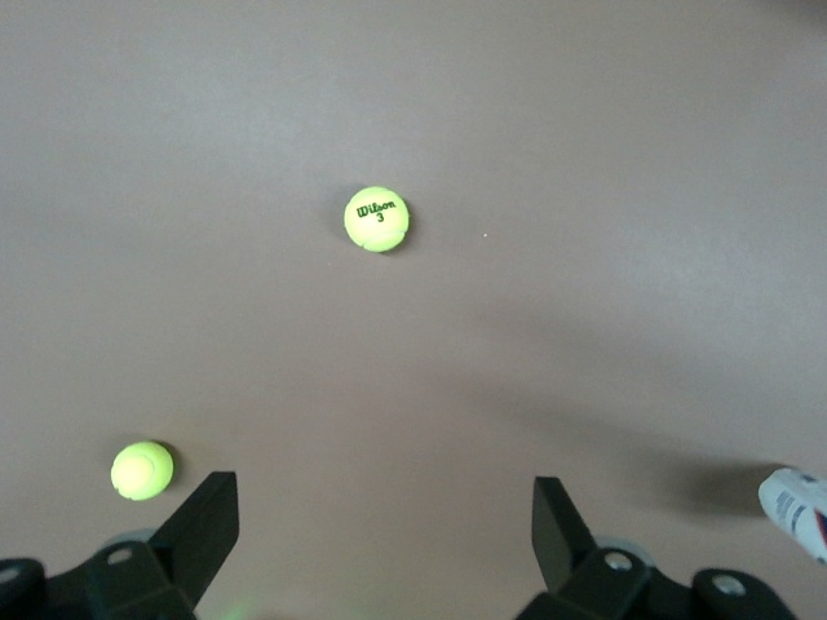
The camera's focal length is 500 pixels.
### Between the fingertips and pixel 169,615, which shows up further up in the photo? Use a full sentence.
In the photo, the fingertips appear further up.

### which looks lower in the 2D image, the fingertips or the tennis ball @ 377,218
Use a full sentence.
The fingertips are lower in the 2D image.

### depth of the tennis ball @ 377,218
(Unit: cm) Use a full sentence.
From where the picture was taken, the tennis ball @ 377,218 is about 52 centimetres away.

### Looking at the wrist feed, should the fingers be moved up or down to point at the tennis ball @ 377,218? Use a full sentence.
The gripper, to aim squarely at the tennis ball @ 377,218, must move in the image up.

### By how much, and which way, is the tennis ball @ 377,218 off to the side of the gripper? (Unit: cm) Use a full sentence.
The arm's lateral step to align the jaws with the tennis ball @ 377,218 is 3 centimetres left.

